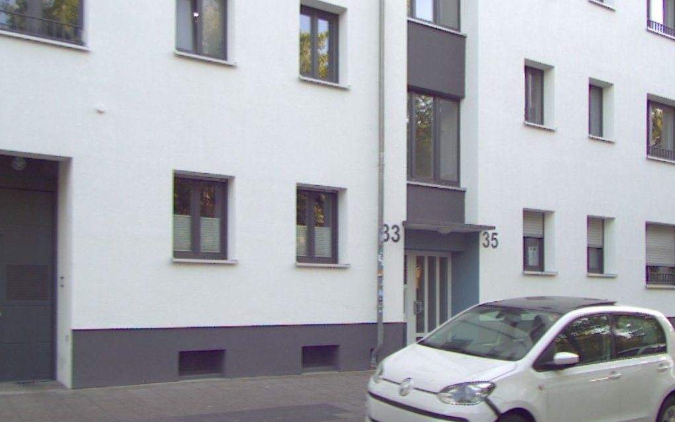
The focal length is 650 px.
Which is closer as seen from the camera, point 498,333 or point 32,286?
point 498,333

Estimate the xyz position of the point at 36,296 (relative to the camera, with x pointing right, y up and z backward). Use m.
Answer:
(-4.43, -1.20, -9.33)

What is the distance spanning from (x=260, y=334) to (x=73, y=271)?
299cm

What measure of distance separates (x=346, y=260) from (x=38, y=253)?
4.89 meters

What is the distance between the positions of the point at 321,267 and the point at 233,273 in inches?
64.2

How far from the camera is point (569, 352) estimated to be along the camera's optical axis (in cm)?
581

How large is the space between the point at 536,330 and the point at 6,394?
247 inches

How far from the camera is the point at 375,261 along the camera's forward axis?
1136 centimetres

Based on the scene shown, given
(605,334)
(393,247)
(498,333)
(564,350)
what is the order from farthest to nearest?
1. (393,247)
2. (498,333)
3. (605,334)
4. (564,350)

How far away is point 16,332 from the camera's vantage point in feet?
29.8

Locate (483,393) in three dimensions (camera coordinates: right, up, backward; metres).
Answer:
(1.21, -1.45, -5.35)

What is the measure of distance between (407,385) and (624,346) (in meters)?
2.48

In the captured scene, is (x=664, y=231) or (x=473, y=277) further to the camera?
(x=664, y=231)

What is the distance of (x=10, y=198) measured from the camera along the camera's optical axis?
30.2ft

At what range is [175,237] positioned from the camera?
9871 millimetres

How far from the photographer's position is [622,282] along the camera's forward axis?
51.3 ft

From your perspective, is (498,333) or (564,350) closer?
(564,350)

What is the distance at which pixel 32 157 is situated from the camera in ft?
32.6

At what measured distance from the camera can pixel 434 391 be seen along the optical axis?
217 inches

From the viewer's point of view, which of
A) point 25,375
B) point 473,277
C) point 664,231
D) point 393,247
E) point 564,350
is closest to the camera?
point 564,350

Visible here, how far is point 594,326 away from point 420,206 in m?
6.47

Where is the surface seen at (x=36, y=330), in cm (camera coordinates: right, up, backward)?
(-440, -166, -920)

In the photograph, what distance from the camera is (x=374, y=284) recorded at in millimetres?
11162
